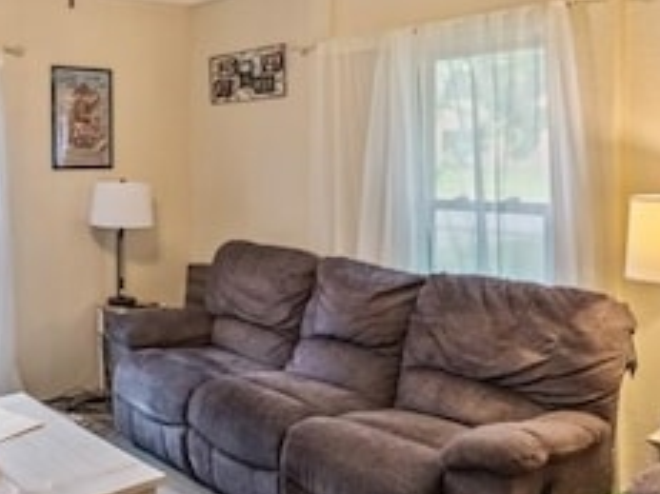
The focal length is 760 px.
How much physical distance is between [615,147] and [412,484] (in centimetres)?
152

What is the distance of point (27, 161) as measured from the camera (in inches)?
158

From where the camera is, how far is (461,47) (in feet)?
11.6

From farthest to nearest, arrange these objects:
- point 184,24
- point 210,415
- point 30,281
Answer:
point 184,24
point 30,281
point 210,415

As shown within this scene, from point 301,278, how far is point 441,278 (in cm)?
70

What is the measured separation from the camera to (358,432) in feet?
9.38

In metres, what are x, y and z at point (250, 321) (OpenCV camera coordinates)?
(-0.42, 0.37, 3.92)

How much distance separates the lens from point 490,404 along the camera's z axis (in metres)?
3.10

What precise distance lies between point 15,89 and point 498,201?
2477mm

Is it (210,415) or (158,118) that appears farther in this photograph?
(158,118)

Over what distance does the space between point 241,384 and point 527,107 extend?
1621mm

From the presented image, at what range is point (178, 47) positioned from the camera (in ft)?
15.7

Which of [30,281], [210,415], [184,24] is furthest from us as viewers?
[184,24]

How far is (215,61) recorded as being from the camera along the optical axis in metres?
4.70

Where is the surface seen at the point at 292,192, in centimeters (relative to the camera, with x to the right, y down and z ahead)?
(-23, -30, 435)

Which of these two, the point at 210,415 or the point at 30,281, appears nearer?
the point at 210,415

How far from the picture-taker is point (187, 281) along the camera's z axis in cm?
470

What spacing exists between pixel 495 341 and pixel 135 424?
164 centimetres

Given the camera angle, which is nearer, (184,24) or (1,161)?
(1,161)

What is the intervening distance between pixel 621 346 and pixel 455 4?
159cm

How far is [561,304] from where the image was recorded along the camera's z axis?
3126mm

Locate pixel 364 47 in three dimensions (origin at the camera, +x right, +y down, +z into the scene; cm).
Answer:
(13, -98, 389)

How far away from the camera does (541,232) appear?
3.47 metres
